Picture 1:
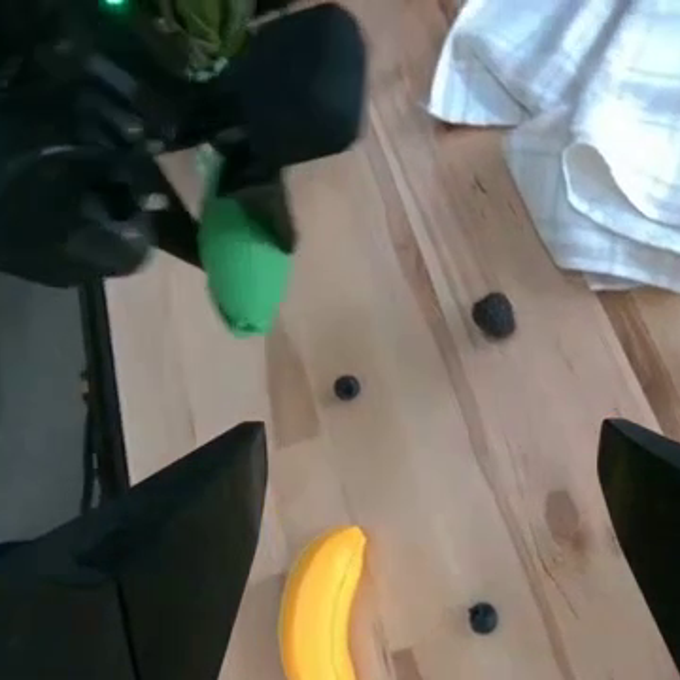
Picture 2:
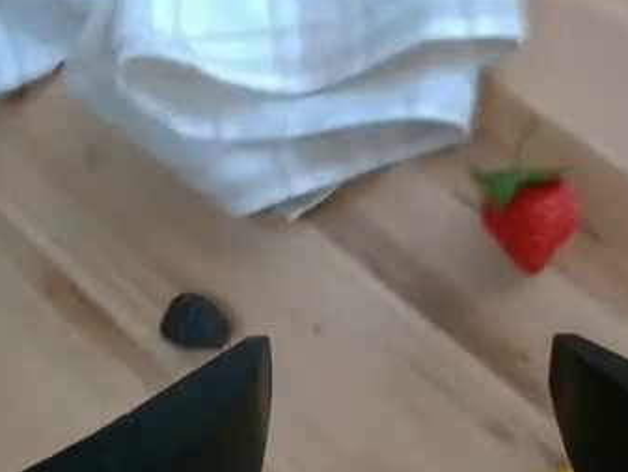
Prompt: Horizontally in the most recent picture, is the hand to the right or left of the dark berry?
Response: Right

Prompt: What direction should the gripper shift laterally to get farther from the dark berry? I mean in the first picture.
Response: Left

